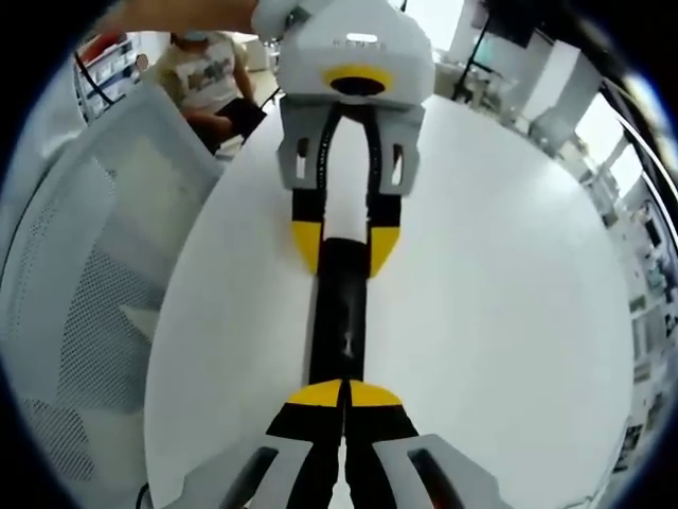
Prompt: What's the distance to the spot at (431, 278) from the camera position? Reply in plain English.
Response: In this image, the depth of the spot at (431, 278) is roughly 7.5 in.

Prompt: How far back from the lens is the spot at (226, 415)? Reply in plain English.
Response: Measured from the camera, the spot at (226, 415) is 5.0 in away.

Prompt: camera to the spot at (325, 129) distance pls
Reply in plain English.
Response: The distance from the camera to the spot at (325, 129) comes out to 4.7 in.

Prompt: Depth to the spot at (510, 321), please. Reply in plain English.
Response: The camera is separated from the spot at (510, 321) by 7.1 in.

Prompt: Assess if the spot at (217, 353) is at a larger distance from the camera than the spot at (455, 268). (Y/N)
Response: N

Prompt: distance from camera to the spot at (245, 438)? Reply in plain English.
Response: The camera is separated from the spot at (245, 438) by 4.7 in.

